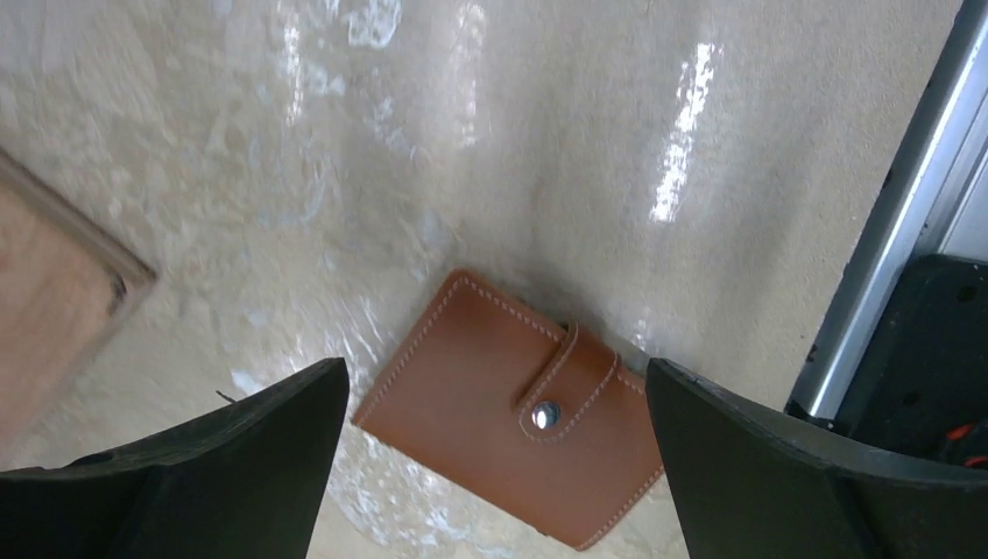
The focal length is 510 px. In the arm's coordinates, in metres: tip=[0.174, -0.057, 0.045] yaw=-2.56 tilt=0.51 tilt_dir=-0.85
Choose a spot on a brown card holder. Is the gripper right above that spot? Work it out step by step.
Brown card holder: pixel (488, 366)
Where the gripper would land: (502, 347)
Gap right in the picture ≈ -0.004 m
Gap up in the picture ≈ -0.007 m
Picture right, in the arm's axes = (cos(yaw), sin(yaw)) = (cos(-2.56), sin(-2.56)) = (-0.836, -0.549)
Picture up, in the arm's axes = (-sin(yaw), cos(yaw)) = (0.549, -0.836)
Move = gap right · picture right + gap up · picture up = -0.004 · (-0.836, -0.549) + (-0.007) · (0.549, -0.836) = (0.000, 0.008) m
New position = tip + move = (0.174, -0.057) + (0.000, 0.008) = (0.174, -0.049) m
Length of the move = √(0.000² + 0.008²) = 0.008 m
Lined up (within 0.02 m)? 0.008 < 0.02, so yes
